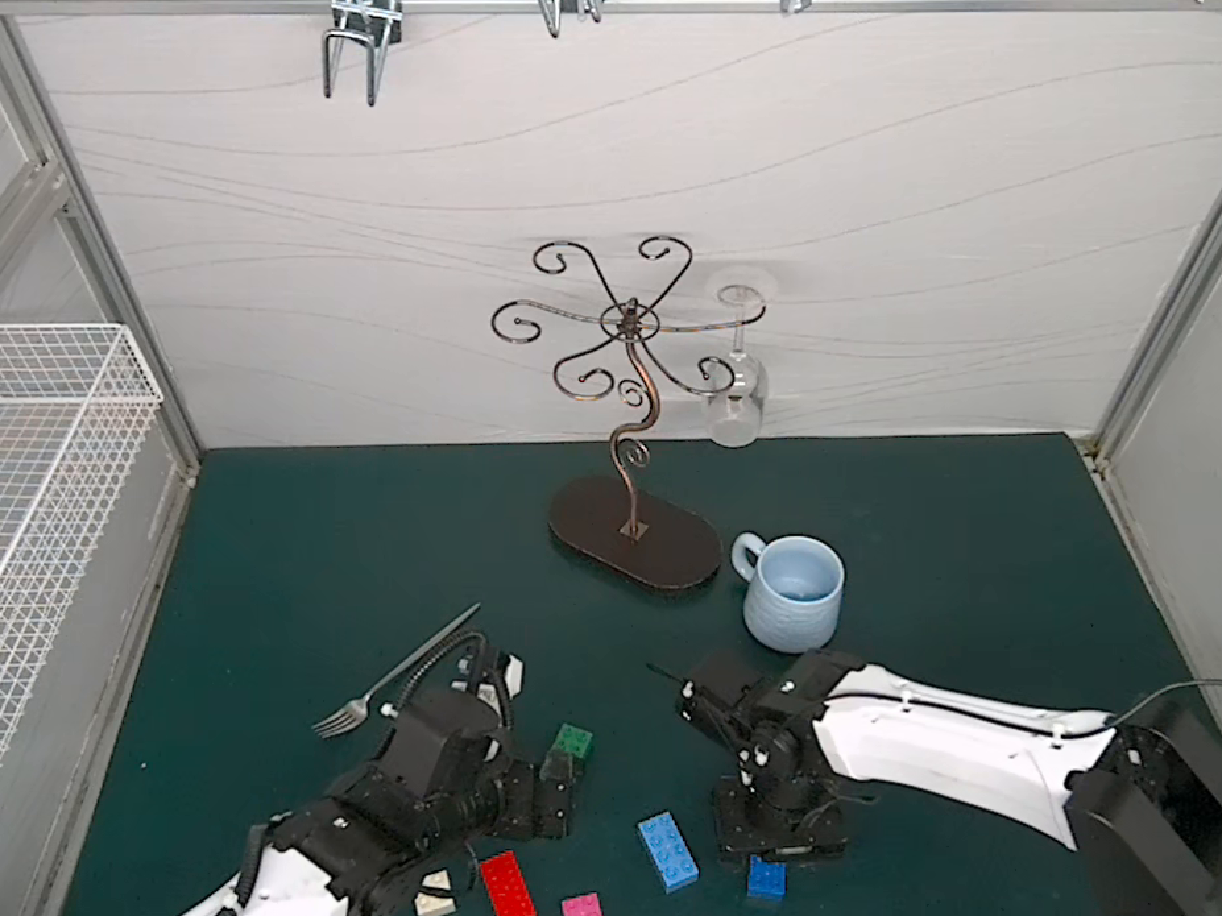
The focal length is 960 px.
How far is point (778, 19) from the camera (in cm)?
81.9
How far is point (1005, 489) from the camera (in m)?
1.218
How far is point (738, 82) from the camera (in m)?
0.896
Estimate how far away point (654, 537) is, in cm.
112.7
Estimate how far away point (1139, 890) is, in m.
0.476
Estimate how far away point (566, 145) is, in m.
0.939
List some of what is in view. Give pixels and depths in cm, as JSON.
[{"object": "pink square lego brick", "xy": [583, 915], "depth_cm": 85.0}, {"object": "red lego brick", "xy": [516, 910], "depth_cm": 85.1}, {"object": "clear wine glass", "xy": [736, 398], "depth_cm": 100.5}, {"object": "bronze scroll cup stand", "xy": [618, 533], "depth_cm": 113.0}]
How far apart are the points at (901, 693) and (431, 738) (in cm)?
30.4
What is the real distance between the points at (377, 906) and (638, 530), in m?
0.610
